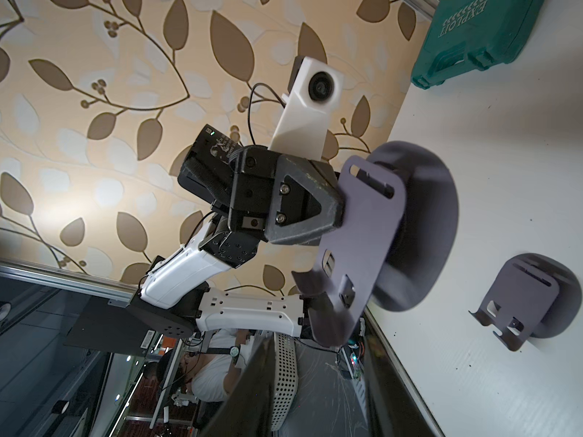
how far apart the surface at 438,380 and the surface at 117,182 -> Approximately 854 mm
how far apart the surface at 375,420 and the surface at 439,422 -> Approximately 367 mm
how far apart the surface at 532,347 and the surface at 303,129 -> Approximately 322 mm
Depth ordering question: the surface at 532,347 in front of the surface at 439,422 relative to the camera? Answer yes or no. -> Yes
